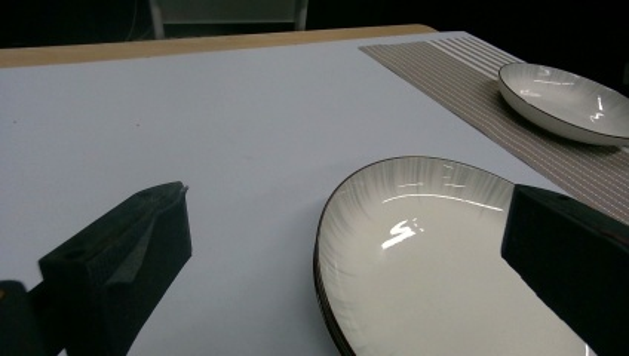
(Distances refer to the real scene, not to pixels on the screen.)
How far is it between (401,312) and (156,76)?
1.101 feet

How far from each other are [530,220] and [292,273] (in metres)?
0.148

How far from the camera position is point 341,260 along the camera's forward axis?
0.193m

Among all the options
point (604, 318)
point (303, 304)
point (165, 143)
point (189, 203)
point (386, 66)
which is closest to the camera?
point (604, 318)

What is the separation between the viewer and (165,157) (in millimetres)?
261

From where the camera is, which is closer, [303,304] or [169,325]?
[169,325]

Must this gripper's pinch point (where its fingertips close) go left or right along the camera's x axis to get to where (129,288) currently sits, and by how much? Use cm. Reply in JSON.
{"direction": "left", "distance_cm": 4.6}

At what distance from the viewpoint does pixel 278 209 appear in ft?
0.787

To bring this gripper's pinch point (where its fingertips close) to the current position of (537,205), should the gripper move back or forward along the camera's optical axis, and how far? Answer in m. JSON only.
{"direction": "back", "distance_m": 0.034}

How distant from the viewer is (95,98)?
0.304m

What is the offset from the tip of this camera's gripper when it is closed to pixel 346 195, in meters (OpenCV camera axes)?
(0.011, 0.003, 0.093)

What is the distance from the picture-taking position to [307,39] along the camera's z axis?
0.536 metres

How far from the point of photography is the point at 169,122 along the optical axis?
29.5 centimetres

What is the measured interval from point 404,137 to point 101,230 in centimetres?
30.9

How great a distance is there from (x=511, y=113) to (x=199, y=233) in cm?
40.3

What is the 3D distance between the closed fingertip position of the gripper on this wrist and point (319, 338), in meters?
0.104

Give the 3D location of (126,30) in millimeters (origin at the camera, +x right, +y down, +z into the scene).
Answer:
(-861, -679, 1463)

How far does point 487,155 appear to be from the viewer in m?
0.334

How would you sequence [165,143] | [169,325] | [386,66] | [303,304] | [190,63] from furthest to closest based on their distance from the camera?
[386,66]
[190,63]
[165,143]
[303,304]
[169,325]

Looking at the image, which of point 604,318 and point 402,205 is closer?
point 604,318

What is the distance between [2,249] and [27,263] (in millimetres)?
19

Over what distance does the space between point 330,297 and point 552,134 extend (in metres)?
0.371

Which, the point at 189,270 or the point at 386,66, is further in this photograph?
the point at 386,66

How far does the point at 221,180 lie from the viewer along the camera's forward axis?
0.252 metres

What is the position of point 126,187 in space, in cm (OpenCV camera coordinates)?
(-13.6, 0.7, 23.1)

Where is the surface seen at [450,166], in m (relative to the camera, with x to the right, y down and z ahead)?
(0.102, -0.009, 0.242)

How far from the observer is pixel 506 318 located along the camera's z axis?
19.6cm
